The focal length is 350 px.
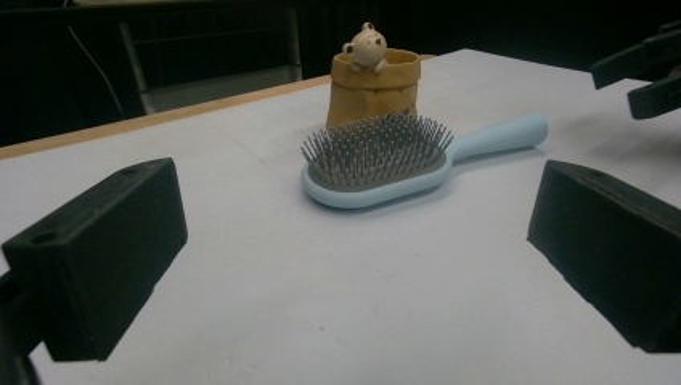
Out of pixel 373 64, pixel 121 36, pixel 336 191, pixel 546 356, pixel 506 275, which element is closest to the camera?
pixel 546 356

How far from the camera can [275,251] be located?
20.9 cm

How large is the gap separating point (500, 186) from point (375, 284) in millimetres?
142

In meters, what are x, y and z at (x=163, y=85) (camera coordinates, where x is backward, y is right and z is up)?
(-1.552, -0.798, 0.483)

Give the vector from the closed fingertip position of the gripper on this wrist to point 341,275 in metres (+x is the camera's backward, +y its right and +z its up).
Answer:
(-0.085, -0.005, -0.050)

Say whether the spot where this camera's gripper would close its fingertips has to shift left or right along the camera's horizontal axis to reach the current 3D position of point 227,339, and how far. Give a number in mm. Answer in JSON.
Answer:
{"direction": "left", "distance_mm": 57}

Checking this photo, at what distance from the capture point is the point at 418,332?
0.16 metres

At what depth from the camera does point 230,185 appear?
27.2cm

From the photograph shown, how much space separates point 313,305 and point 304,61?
219.8cm

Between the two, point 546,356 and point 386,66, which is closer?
point 546,356

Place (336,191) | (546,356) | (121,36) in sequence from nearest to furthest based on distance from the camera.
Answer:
(546,356)
(336,191)
(121,36)

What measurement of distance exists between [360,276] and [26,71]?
1.63 metres

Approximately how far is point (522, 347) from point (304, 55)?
2229 millimetres

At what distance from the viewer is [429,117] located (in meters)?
0.39

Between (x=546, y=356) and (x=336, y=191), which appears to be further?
(x=336, y=191)

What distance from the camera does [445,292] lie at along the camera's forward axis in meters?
0.18

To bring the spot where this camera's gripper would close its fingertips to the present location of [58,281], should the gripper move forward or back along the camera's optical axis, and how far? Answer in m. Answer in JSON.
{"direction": "back", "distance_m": 0.054}

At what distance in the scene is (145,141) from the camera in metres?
0.34

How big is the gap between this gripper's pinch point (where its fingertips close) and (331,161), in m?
0.13

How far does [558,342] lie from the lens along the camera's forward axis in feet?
0.51

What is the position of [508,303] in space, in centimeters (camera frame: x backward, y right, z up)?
(-17.5, 8.4, -5.6)

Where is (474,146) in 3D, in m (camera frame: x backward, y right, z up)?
(-0.290, 0.111, 0.039)

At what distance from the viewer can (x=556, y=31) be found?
42.92 inches

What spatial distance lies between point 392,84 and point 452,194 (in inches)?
3.97

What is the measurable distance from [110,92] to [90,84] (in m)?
0.07

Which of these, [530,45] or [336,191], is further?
[530,45]

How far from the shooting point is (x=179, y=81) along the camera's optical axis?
5.190 ft
